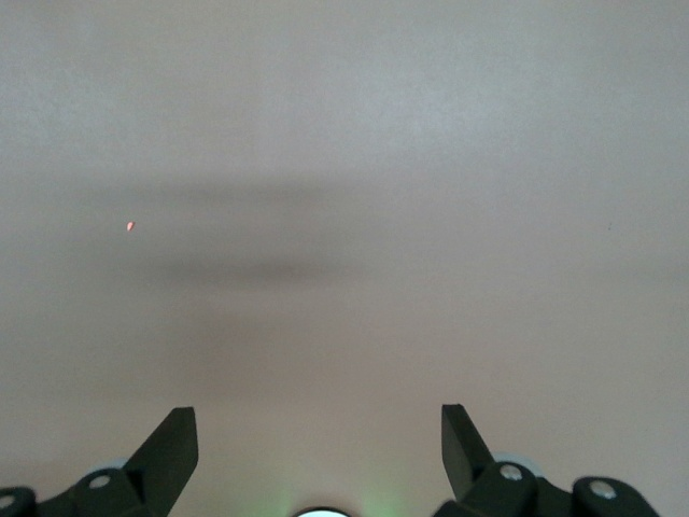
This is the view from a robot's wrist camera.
**Question:** Guess how far pixel [591, 247] is from the lens. (in metres) Digits only.
**Answer:** 0.570

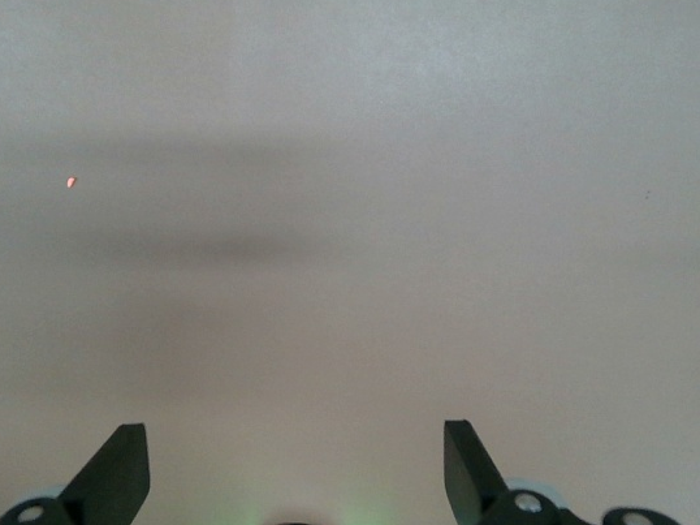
**Question:** Guess how far pixel [293, 42] is from the lens. (in metres) Digits only.
**Answer:** 0.517

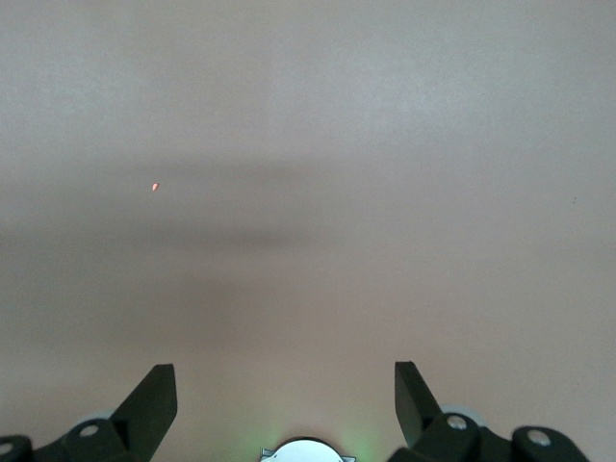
**Question:** Guess how far pixel [114, 167] is from the lens. (in metres) Digits only.
**Answer:** 0.599

